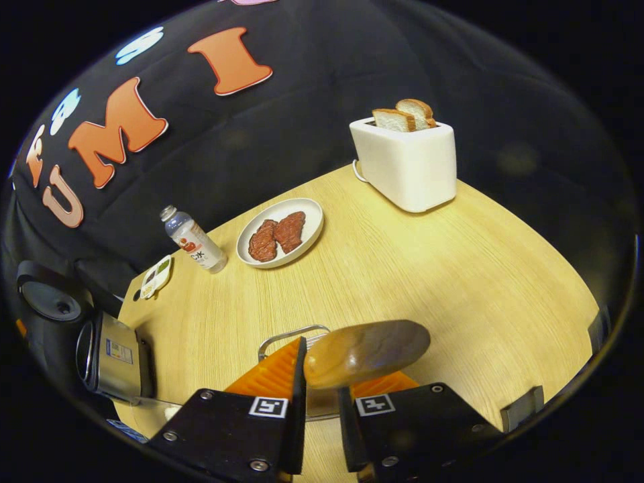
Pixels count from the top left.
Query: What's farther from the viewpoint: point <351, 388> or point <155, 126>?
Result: point <155, 126>
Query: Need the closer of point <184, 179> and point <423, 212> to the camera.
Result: point <423, 212>
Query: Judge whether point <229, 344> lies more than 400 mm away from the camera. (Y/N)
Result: N
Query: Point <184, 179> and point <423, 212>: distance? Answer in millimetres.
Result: 640
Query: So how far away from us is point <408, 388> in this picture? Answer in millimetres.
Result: 76
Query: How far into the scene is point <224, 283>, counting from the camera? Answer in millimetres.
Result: 416
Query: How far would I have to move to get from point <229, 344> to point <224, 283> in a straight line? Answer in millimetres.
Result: 161
